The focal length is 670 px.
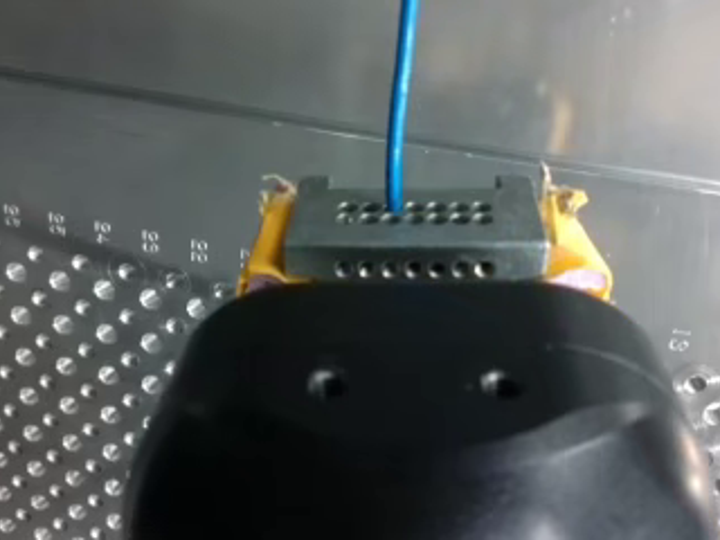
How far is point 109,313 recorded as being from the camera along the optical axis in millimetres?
285

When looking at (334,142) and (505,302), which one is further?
(334,142)

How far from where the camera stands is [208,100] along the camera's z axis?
242mm

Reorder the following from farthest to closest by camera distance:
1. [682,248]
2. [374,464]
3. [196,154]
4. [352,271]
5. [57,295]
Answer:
[57,295] → [196,154] → [682,248] → [352,271] → [374,464]

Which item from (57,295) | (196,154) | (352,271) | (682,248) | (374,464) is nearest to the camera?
(374,464)

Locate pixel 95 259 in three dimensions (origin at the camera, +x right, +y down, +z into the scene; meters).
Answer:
(-0.106, -0.004, 0.277)

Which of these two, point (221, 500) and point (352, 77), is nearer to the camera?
point (221, 500)

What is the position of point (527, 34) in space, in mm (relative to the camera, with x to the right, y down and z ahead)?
(52, -73, 210)

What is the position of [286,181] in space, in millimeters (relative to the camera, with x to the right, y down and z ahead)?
(-26, -32, 244)

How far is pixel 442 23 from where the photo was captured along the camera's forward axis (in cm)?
21.5

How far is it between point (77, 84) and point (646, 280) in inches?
8.44

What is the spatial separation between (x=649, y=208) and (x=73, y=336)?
0.235 m

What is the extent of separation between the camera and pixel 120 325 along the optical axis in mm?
286

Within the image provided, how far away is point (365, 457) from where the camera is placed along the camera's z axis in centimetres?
6.2

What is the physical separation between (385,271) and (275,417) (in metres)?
0.052

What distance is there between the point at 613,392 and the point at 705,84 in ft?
0.562

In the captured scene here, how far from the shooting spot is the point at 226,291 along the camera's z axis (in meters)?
0.268

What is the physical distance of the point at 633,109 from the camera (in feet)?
0.688

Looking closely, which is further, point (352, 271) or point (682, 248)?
point (682, 248)

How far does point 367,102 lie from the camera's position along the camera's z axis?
0.752ft

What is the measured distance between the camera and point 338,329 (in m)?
0.076

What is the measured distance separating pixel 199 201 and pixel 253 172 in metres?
0.025

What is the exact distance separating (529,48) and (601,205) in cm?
5.7
